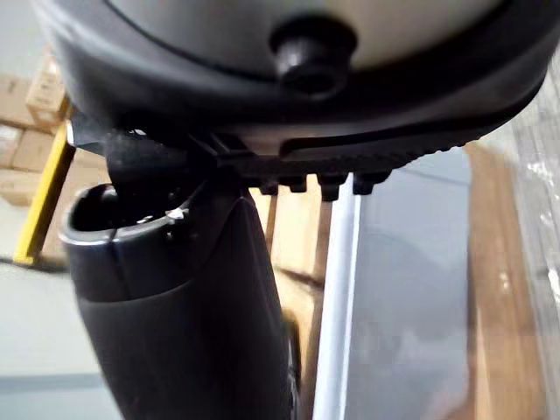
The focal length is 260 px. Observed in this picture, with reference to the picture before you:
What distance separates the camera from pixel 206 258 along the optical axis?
62 millimetres

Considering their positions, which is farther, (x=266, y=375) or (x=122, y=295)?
(x=266, y=375)

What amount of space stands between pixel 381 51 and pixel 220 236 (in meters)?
0.05

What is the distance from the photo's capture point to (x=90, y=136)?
65 millimetres

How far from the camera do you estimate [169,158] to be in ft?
0.20

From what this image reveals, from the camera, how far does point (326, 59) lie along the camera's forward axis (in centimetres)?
4.5

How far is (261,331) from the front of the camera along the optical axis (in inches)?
3.12

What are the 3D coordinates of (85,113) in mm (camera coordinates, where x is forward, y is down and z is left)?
(61, -23, 46)

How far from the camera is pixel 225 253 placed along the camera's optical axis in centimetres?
6.7

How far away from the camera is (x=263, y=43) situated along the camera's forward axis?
45 mm

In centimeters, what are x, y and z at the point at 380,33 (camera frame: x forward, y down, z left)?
(4.6, -3.2, -1.7)

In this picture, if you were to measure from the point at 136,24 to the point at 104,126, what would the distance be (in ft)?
0.09

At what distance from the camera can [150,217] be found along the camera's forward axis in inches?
2.41

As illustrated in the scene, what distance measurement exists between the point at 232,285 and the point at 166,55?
0.172 feet

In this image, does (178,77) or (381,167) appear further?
(381,167)

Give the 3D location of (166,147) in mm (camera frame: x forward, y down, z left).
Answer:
(62, -15, 28)

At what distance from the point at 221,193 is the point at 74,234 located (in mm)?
32

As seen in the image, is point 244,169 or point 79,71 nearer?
point 79,71

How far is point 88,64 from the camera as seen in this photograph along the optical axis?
0.05 meters

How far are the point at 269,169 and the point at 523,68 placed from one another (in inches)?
2.35
